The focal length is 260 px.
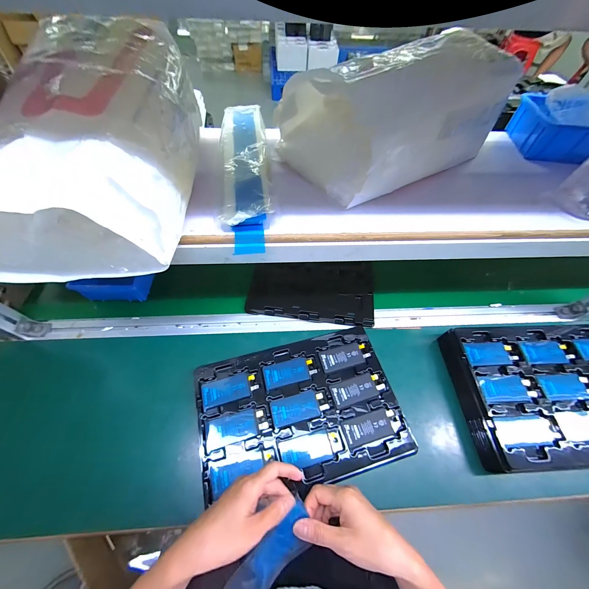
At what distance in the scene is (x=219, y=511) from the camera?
27.9 centimetres

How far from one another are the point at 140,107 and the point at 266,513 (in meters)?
0.48

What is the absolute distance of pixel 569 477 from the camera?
16.30 inches

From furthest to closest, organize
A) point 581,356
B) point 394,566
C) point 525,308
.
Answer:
1. point 525,308
2. point 581,356
3. point 394,566

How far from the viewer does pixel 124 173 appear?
254mm

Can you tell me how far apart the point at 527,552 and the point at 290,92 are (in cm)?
172.5

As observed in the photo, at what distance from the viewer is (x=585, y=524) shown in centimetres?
92.4

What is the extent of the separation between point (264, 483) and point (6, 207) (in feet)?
1.22

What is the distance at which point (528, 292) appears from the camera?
0.59 metres

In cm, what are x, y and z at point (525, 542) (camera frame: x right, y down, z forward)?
(91.4, 98.1, 102.2)

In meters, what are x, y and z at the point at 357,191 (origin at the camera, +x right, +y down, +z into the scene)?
(0.089, -0.145, 0.362)

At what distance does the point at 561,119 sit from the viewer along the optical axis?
476mm

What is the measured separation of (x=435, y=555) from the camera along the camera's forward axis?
3.803 ft

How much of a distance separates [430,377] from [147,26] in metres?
0.73

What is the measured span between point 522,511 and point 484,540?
0.665 ft

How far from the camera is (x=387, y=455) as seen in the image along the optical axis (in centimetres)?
41.0

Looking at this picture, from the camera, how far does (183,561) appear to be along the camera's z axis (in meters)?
0.25

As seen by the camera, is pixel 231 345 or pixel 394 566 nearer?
pixel 394 566

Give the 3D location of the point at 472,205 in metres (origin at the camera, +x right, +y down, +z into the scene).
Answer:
(0.338, -0.168, 0.489)

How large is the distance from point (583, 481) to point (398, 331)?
1.167 feet

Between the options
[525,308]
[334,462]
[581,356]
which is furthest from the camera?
[525,308]

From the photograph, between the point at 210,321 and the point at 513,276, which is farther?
the point at 513,276

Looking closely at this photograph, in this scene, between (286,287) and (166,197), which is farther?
(286,287)
